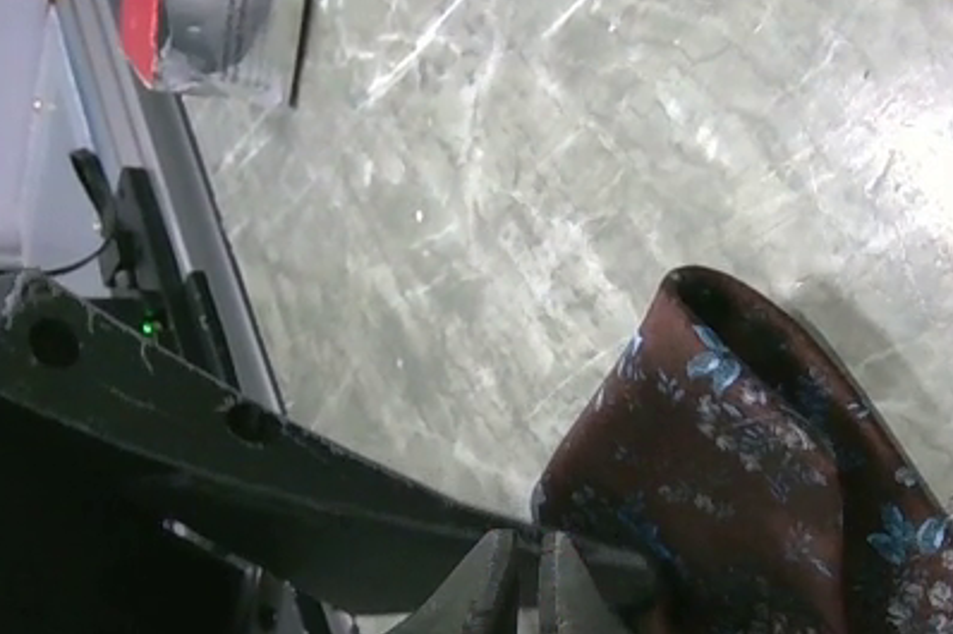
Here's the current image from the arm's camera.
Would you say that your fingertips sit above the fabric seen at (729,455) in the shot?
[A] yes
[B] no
[B] no
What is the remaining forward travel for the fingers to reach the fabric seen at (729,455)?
1.9 cm
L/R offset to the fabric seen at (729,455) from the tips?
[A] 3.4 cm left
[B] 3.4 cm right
[B] 3.4 cm right
